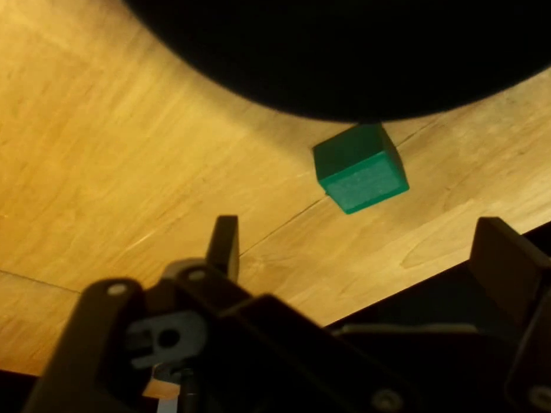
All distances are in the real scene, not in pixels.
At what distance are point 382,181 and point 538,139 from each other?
0.105m

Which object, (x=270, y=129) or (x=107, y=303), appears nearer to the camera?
(x=107, y=303)

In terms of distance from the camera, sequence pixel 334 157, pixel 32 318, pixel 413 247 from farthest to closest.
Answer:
pixel 32 318
pixel 413 247
pixel 334 157

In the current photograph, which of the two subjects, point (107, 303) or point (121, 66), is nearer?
point (107, 303)

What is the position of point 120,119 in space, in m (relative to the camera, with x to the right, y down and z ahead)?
(-0.082, -0.046, 0.232)

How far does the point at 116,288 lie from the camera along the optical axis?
0.105m

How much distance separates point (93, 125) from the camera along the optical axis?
233 mm

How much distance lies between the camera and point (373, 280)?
36.4 centimetres

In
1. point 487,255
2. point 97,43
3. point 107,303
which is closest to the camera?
point 107,303

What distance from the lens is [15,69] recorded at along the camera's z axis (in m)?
0.208

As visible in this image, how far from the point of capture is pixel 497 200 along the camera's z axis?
293mm

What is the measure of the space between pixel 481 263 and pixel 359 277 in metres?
0.208

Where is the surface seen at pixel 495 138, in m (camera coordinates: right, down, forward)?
(0.129, -0.040, 0.252)

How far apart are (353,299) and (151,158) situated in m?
0.226

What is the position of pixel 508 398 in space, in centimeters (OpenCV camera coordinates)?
(3.8, 3.2, 7.0)

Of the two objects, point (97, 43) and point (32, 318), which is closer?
point (97, 43)

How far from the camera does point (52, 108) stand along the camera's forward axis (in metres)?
0.224

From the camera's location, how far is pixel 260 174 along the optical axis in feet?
0.872

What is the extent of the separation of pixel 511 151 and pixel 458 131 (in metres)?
0.042

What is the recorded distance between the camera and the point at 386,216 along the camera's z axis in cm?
30.1

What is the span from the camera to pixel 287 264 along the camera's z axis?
0.339 metres

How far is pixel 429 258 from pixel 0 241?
31.7 centimetres

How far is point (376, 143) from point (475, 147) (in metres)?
0.075
